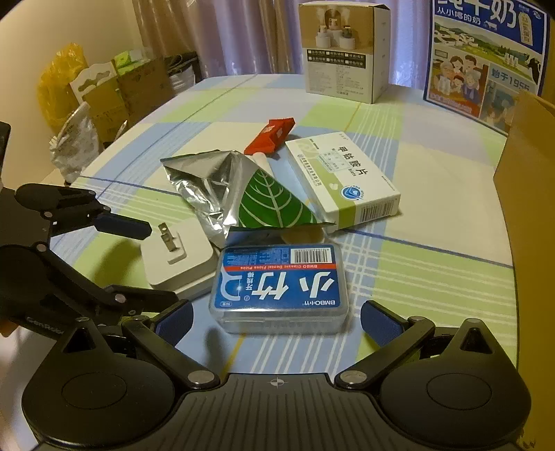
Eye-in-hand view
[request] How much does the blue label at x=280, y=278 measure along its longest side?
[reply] about 75 mm
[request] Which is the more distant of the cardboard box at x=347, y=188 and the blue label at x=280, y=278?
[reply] the cardboard box
